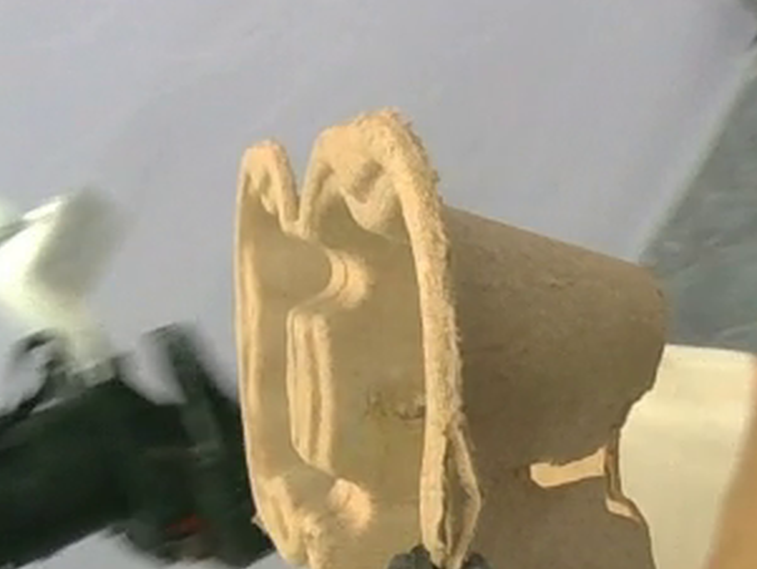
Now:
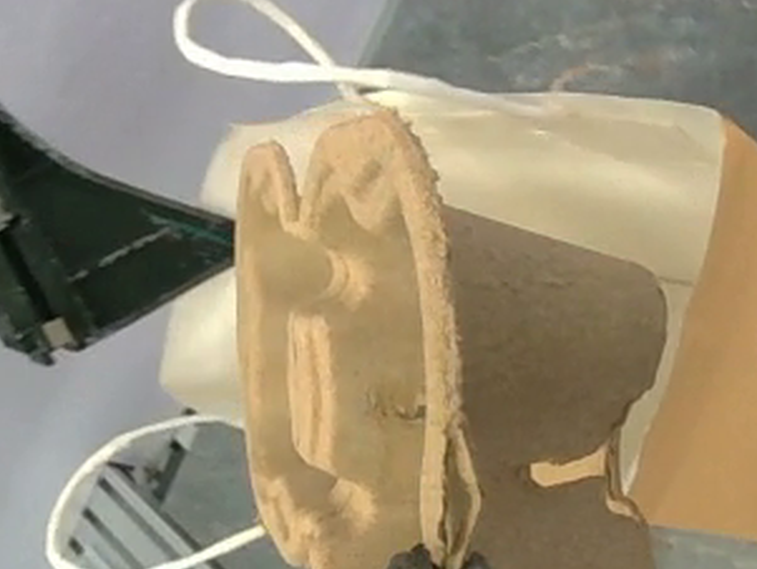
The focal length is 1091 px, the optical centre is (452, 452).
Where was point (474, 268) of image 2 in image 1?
moved
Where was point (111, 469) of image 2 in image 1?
out of view
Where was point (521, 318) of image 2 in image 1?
moved
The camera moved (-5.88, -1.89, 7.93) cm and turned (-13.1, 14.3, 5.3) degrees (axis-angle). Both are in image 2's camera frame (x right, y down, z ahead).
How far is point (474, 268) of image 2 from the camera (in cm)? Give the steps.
In image 1: it moved, so can't triangulate
Depth by eye ≈ 16.0 cm
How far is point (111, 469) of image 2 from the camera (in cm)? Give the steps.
In image 1: out of view, so can't triangulate
Depth by eye ≈ 90.1 cm
